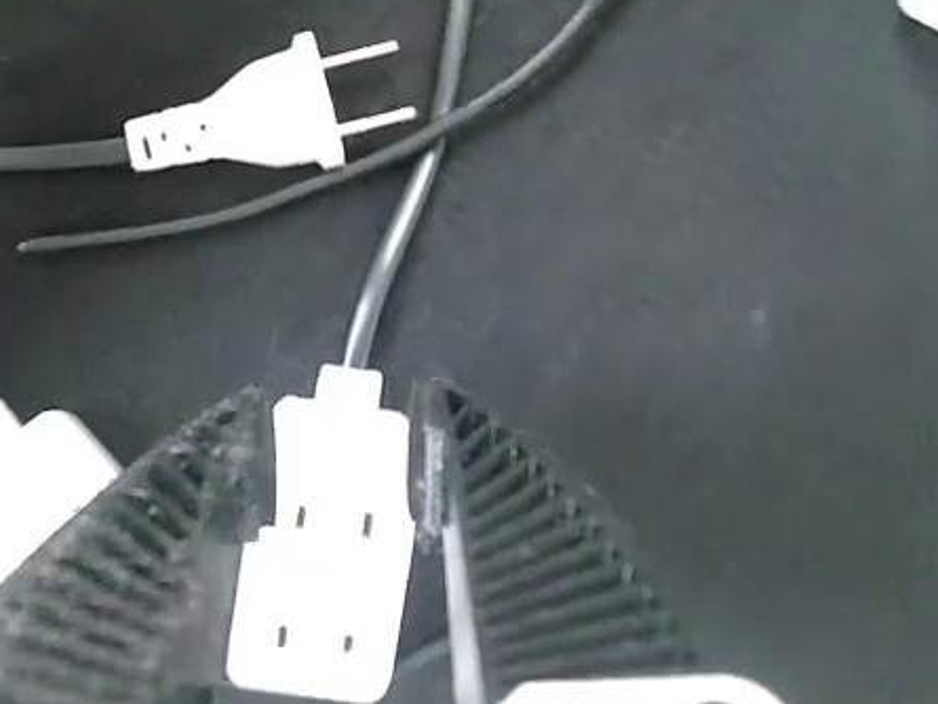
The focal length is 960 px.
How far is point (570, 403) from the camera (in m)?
0.193
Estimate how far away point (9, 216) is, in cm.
18.1
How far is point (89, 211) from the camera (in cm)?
18.2
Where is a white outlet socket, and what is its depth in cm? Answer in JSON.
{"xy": [319, 551], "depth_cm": 16.9}
